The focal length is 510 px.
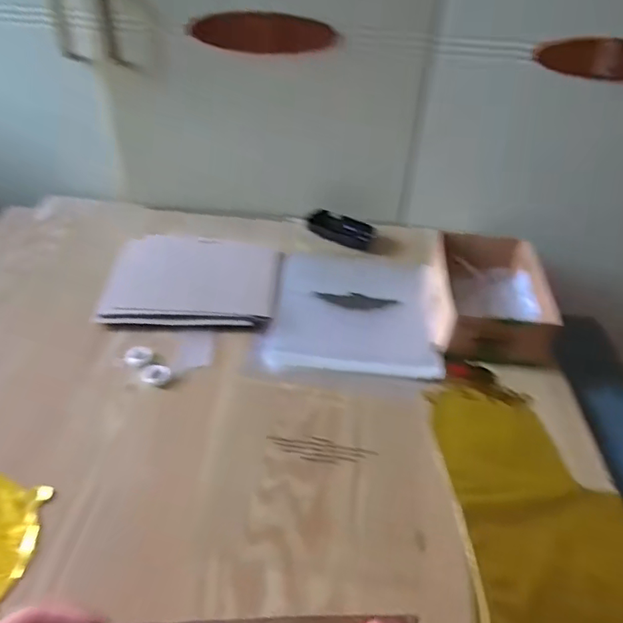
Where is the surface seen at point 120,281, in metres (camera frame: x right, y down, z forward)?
(-0.256, -0.040, 0.685)

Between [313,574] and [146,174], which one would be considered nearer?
[313,574]

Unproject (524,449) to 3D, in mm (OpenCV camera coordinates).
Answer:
(213, 138, 513)

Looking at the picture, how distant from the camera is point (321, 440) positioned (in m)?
0.52

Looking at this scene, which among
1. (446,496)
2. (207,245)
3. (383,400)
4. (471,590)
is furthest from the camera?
(207,245)

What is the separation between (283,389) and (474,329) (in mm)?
243

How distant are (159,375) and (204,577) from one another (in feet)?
0.76

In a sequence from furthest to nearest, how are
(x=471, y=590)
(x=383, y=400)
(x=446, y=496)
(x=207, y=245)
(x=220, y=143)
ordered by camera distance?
(x=220, y=143) > (x=207, y=245) > (x=383, y=400) > (x=446, y=496) > (x=471, y=590)

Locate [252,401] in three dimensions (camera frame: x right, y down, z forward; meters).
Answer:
(-0.064, 0.097, 0.557)

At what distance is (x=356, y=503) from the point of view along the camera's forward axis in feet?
1.55

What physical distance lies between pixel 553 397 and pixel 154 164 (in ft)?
2.32

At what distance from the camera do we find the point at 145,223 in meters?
0.77

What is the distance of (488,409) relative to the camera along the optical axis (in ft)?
1.81

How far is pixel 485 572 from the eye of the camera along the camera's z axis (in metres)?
0.43

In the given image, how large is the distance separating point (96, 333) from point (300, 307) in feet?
0.84

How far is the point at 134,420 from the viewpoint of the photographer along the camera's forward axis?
20.92 inches

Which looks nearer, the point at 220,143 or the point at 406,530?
the point at 406,530

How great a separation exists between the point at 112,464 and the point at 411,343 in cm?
38.2

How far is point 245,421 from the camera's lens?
532 millimetres

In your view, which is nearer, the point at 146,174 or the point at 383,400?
the point at 383,400

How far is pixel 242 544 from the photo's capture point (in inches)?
17.15

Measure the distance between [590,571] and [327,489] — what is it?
23.0cm

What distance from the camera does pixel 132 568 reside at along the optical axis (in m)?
0.41
